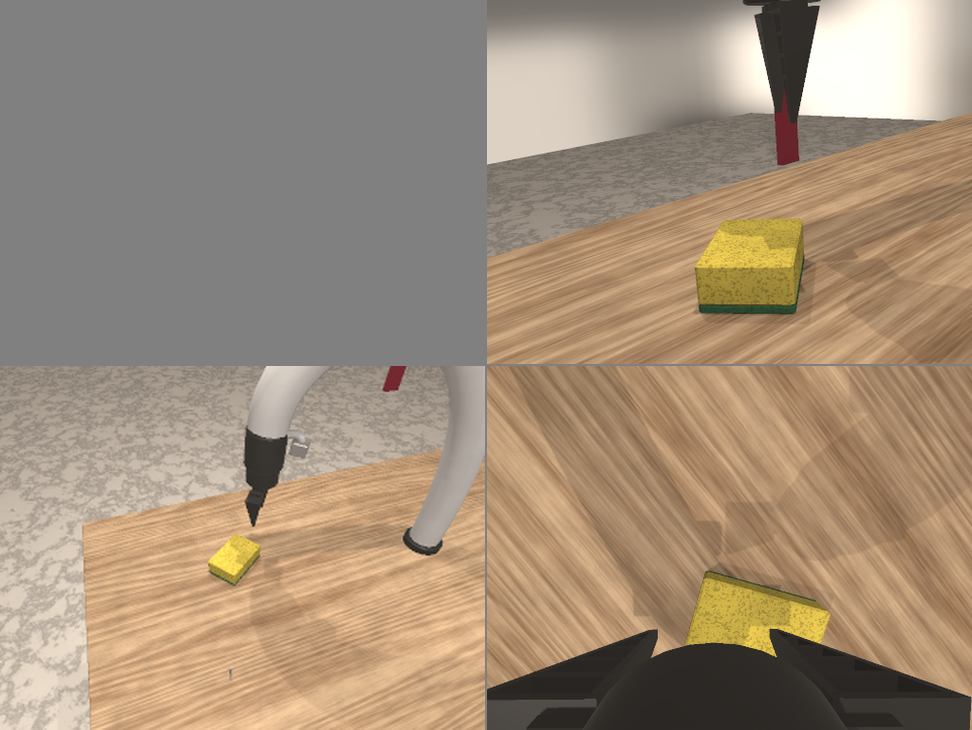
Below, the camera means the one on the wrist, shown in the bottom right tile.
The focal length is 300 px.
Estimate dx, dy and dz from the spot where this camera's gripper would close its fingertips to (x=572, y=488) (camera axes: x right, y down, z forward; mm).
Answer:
(-140, -102, 115)

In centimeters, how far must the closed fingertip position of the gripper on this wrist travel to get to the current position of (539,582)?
21.6

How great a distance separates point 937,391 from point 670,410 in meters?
0.24

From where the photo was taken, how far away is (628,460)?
0.28 meters

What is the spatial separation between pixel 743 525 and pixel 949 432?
204 millimetres

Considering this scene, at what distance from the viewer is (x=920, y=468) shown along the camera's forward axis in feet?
0.95

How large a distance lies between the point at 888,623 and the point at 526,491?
1.212 ft

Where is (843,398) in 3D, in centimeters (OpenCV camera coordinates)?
(10.2, -13.4, 28.1)

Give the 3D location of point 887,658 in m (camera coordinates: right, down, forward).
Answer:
(0.154, 0.108, 0.309)

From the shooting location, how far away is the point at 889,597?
303 mm

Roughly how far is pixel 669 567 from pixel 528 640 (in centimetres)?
16.0

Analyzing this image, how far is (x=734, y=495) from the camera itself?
286 mm

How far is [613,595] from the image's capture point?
11.46 inches

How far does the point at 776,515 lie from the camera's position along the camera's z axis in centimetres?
29.0

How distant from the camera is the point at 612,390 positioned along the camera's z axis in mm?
271

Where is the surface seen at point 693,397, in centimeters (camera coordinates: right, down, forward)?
(-3.3, -13.7, 27.5)

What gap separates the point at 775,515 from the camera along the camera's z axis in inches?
11.40

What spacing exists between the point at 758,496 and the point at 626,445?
13.2 centimetres

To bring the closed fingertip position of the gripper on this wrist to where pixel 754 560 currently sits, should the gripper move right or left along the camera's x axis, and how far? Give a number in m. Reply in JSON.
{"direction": "right", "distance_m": 0.032}

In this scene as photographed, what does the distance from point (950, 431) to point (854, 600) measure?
0.575 ft

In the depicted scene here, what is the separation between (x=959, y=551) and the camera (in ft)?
0.99
